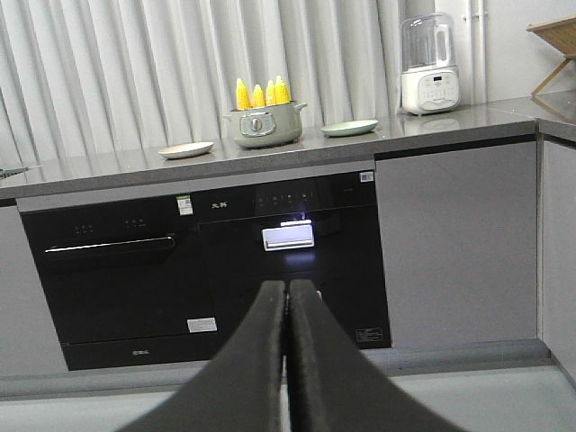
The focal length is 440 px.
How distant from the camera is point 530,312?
4.797 feet

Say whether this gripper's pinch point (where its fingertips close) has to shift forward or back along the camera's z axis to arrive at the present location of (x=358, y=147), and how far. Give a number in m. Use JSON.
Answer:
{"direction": "forward", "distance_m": 1.218}

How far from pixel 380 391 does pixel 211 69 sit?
201.7 centimetres

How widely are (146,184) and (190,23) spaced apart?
2.749ft

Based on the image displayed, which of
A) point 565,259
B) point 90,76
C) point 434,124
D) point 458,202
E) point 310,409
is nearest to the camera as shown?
point 310,409

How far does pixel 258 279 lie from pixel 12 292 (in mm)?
888

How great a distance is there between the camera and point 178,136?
6.701ft

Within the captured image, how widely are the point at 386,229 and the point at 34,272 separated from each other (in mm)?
1216

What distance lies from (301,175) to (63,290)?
0.94 meters

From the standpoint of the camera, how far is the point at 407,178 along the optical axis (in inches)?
53.63

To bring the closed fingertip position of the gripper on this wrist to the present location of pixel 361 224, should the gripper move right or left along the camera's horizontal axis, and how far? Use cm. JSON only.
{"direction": "right", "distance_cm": 23.6}

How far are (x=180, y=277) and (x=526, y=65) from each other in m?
1.60

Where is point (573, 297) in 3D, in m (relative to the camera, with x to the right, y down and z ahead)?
(0.779, 0.258, 1.222)

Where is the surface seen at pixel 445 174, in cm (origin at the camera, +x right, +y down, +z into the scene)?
(47.5, -8.6, 134.8)

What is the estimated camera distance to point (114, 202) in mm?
1470

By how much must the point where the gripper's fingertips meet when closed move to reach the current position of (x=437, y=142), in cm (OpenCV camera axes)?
(44.3, -20.8, 119.6)

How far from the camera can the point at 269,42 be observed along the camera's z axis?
186.8cm

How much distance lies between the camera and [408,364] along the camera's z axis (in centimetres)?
156.0

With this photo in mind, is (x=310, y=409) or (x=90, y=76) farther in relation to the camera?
(x=90, y=76)

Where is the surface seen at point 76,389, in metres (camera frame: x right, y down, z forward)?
(-0.802, 0.712, 1.709)

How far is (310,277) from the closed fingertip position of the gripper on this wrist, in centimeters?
139.0

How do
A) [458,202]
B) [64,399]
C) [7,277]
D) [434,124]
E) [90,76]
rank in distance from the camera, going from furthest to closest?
[90,76] > [64,399] > [7,277] > [434,124] > [458,202]

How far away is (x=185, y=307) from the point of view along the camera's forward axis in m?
1.56

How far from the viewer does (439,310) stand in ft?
4.87

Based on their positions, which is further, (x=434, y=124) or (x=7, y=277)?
(x=7, y=277)

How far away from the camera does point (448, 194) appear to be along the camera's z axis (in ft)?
4.48
